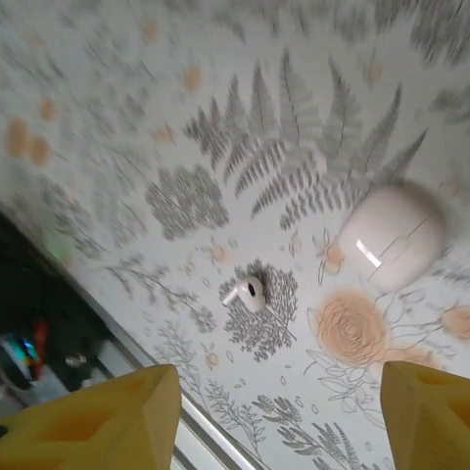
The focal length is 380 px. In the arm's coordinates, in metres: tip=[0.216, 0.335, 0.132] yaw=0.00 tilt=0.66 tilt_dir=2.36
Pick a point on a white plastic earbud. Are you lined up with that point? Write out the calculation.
White plastic earbud: at (248, 289)
Going straight down, the gripper lands at: (390, 301)
Gap right in the picture ≈ -0.080 m
Gap up in the picture ≈ 0.004 m
Picture right, in the arm's axes = (cos(yaw), sin(yaw)) = (cos(0.00), sin(0.00)) = (1.000, 0.000)
Picture up, in the arm's axes = (-sin(yaw), cos(yaw)) = (0.000, 1.000)
Move = gap right × picture right + gap up × picture up = -0.080 × (1.000, 0.000) + 0.004 × (0.000, 1.000) = (-0.080, 0.004) m
New position = tip + move = (0.216, 0.335) + (-0.080, 0.004) = (0.136, 0.339) m
Distance to move = √((-0.080)² + 0.004²) = 0.080 m
Lined up (within 0.02 m)? 0.080 ≥ 0.02, so no
